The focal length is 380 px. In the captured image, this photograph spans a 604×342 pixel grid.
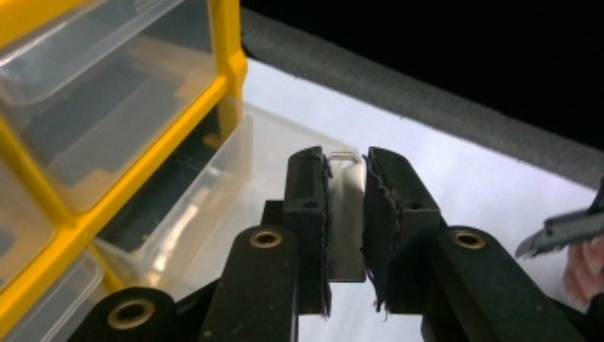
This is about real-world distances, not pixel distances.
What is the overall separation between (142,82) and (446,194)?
278 mm

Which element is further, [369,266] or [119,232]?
[119,232]

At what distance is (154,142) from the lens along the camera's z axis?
19.9 centimetres

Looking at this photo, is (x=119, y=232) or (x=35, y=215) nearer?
(x=35, y=215)

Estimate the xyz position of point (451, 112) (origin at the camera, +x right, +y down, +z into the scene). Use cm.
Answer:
(50.0, -19.6, 125.6)

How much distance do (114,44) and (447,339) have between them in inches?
5.71

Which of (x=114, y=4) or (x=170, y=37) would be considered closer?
(x=114, y=4)

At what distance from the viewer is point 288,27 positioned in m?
1.405

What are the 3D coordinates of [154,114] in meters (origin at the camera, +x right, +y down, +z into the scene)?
(-0.074, -0.028, 0.190)

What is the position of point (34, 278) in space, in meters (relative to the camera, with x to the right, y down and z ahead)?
(-0.107, 0.043, 0.153)

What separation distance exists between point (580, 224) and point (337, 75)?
1162mm

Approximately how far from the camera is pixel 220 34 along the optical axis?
216 millimetres

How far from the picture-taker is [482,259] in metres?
0.066

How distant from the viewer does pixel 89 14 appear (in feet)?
0.424

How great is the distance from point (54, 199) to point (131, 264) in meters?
0.046

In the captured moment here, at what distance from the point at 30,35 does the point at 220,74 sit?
0.127 m

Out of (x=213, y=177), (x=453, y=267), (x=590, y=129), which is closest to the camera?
(x=453, y=267)

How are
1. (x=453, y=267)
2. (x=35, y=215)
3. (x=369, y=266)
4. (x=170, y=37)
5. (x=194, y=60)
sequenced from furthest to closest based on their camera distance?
(x=194, y=60)
(x=170, y=37)
(x=35, y=215)
(x=369, y=266)
(x=453, y=267)

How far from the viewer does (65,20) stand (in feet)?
0.402

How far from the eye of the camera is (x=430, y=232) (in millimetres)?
74

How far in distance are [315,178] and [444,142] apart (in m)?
0.336

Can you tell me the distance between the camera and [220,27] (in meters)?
0.213

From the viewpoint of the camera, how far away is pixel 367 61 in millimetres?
1354
